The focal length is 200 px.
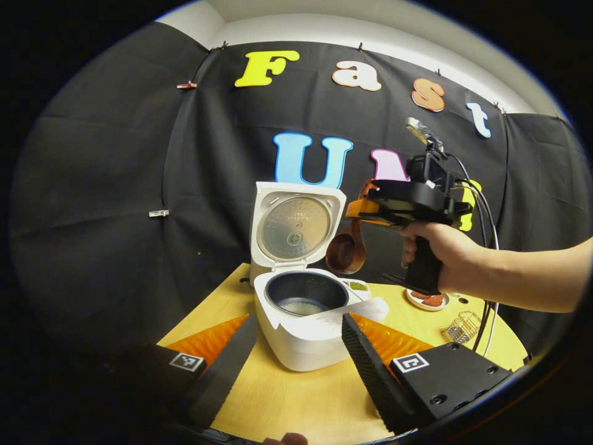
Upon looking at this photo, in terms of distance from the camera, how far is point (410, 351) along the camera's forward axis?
72 mm

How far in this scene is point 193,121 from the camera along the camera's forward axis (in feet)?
2.441

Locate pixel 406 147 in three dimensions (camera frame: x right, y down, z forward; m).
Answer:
(0.486, -0.381, 0.721)

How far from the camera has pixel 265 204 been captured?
443 mm

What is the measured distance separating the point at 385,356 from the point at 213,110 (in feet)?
3.439

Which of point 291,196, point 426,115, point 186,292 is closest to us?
point 291,196

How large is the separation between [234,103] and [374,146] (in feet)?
2.232

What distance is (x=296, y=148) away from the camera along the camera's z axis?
772mm

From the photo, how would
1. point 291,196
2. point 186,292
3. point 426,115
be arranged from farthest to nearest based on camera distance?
point 186,292, point 426,115, point 291,196

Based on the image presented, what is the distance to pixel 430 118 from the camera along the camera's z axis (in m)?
0.666

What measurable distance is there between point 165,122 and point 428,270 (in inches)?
42.41

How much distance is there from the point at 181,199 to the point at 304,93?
0.797 metres

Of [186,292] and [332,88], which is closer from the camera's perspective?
[332,88]

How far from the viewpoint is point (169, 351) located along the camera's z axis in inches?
2.59

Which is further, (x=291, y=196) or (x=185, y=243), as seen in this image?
(x=185, y=243)

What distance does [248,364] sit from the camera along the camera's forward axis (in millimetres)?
318

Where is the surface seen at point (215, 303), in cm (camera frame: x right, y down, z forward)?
(-26.1, 29.3, 54.7)

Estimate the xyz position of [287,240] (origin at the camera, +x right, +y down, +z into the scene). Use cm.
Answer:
(-2.4, 5.3, 52.4)

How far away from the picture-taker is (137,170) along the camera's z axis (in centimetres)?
59.1

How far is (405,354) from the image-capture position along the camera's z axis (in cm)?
7.1

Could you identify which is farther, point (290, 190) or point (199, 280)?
point (199, 280)

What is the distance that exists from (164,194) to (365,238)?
95.2 cm

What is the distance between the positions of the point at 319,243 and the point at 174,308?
917mm
